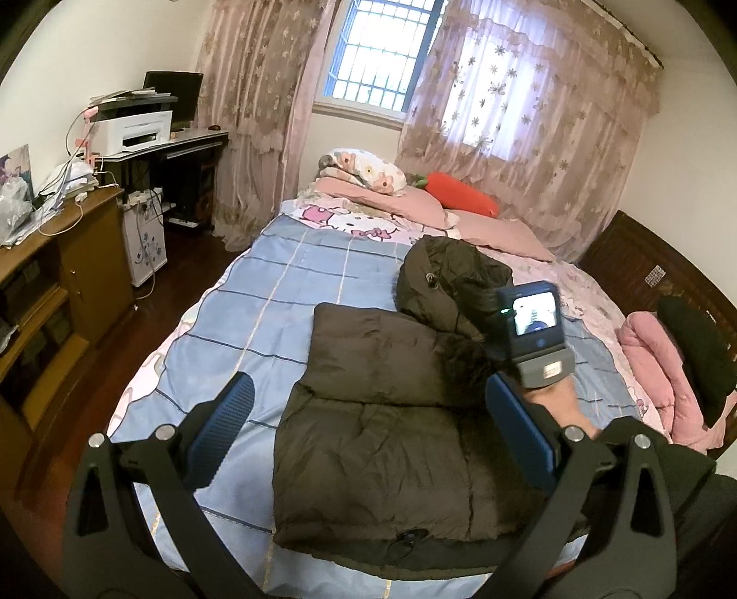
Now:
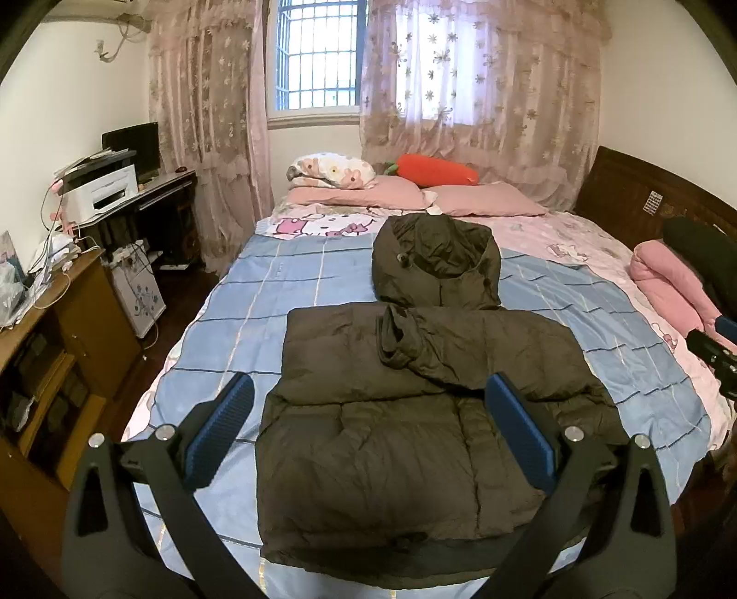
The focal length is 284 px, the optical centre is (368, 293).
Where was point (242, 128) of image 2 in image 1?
[287, 104]
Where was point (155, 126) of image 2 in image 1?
[199, 77]
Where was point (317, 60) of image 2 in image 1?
[373, 55]
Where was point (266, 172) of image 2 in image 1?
[298, 153]
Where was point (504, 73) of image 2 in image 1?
[549, 120]
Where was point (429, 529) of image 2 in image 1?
[431, 528]
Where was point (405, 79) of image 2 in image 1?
[457, 100]
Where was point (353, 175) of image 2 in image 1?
[386, 180]
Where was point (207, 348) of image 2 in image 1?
[225, 321]
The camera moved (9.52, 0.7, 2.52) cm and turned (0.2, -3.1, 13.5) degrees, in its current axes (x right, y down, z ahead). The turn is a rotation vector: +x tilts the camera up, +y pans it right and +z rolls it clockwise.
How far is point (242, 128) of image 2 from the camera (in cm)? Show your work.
Same point in image 1: (287, 104)
Lens distortion: too large to triangulate
Estimated depth ≈ 130.0 cm
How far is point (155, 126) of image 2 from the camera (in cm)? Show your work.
Same point in image 1: (199, 77)
Lens distortion: too large to triangulate
Estimated depth ≈ 122.7 cm
